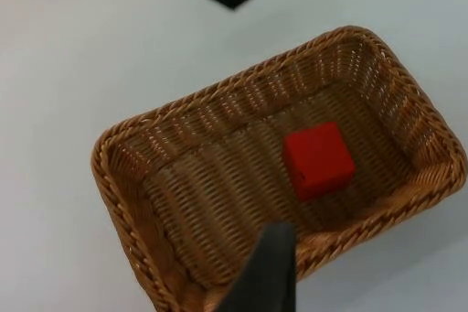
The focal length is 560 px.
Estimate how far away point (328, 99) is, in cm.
57.0
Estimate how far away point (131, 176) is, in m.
0.50
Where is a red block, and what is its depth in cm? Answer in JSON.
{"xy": [317, 158], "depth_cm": 47.8}
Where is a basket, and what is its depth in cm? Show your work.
Location: (192, 178)
Edges: (120, 240), (431, 104)
Size in the image = √((431 - 120)² + (240 - 104)²) = 339 px
Actual size ≈ 29.3 cm
Distance from the camera = focal length × actual size / size in the image = 560 × 29.3 / 339 = 48.4 cm
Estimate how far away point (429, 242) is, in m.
0.52
